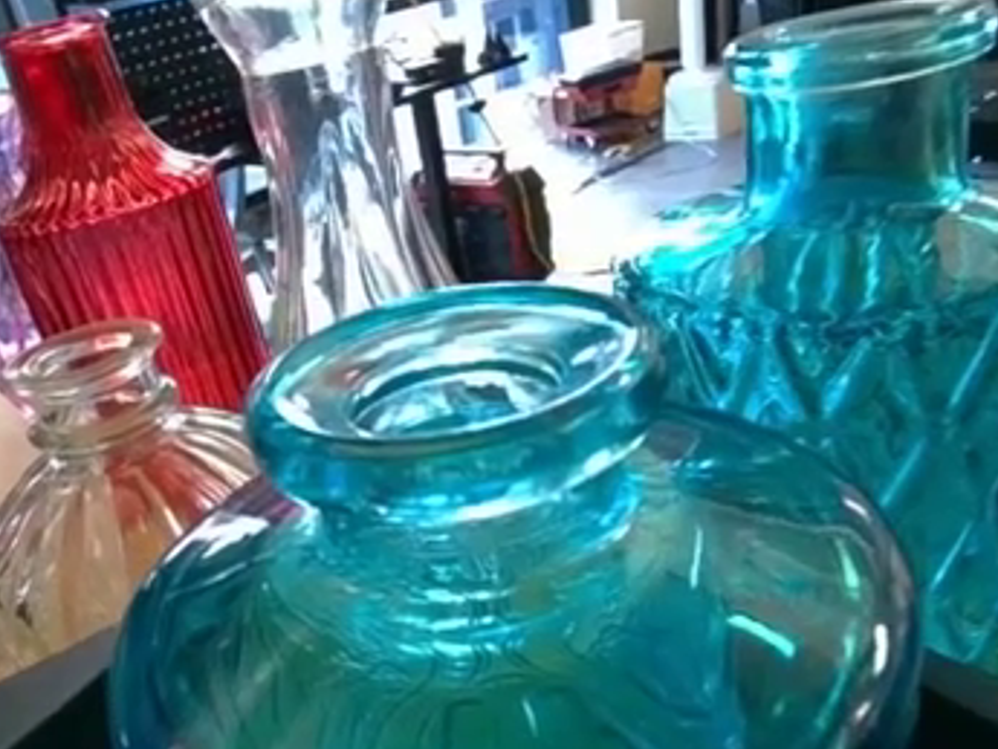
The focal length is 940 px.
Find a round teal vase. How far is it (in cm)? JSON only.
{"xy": [513, 640], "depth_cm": 7.2}
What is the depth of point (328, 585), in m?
0.079
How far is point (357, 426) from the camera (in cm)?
7.4
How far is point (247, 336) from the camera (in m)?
0.258
